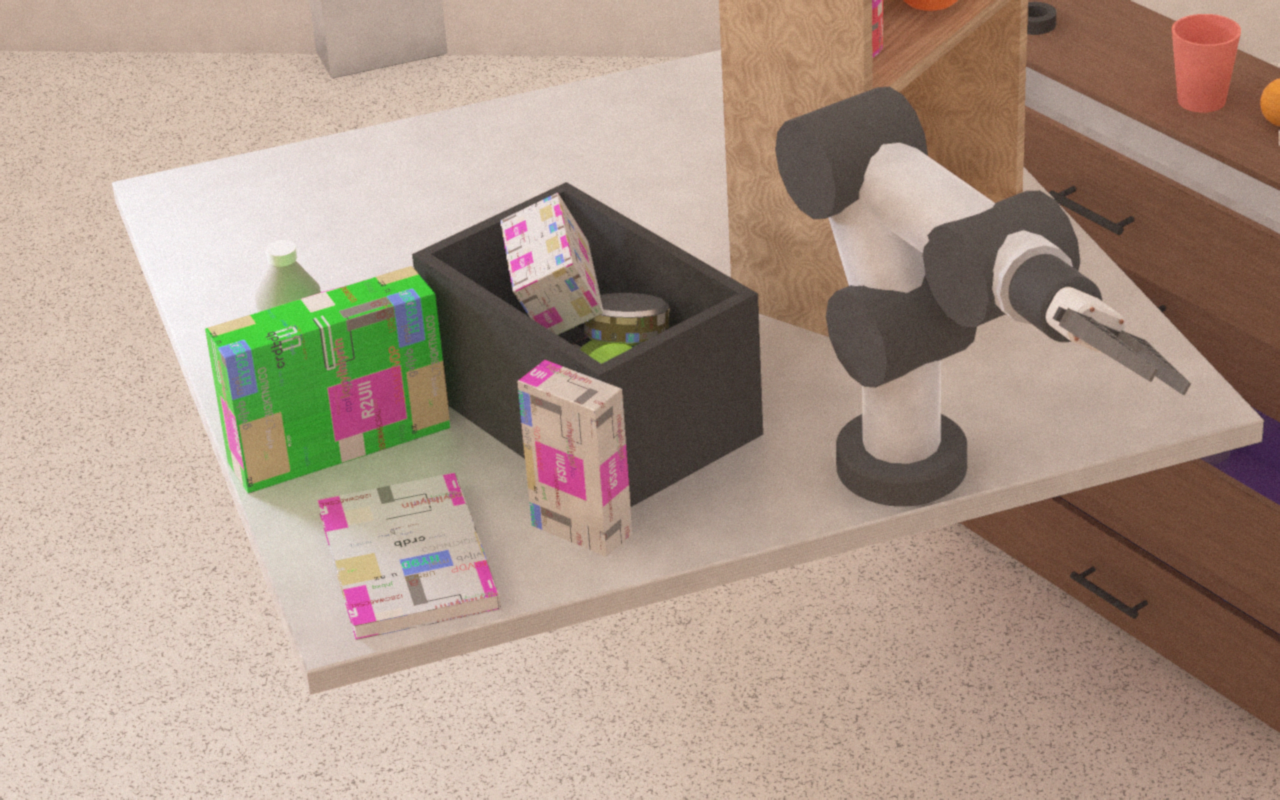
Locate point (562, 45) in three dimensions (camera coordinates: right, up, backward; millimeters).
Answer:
(-145, 662, -5271)

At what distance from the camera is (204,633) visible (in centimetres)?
394.8

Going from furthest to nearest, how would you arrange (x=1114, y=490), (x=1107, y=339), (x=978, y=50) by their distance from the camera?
(x=1114, y=490)
(x=978, y=50)
(x=1107, y=339)

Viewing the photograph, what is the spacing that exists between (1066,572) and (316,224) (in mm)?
1235

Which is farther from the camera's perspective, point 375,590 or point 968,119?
point 968,119

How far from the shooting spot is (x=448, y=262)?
2.863m

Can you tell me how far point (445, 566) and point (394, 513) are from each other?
102 mm

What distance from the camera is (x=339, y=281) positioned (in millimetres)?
3128

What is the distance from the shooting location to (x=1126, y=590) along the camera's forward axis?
3785 mm

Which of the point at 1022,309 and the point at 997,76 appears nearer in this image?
the point at 1022,309

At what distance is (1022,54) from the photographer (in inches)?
120.33

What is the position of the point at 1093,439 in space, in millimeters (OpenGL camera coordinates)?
(451, -39, -2810)

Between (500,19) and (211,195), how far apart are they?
79.85 inches

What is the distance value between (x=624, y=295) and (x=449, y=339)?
183 millimetres

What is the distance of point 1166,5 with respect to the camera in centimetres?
507.4

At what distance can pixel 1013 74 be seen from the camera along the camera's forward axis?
3069mm

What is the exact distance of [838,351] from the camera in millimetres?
2701
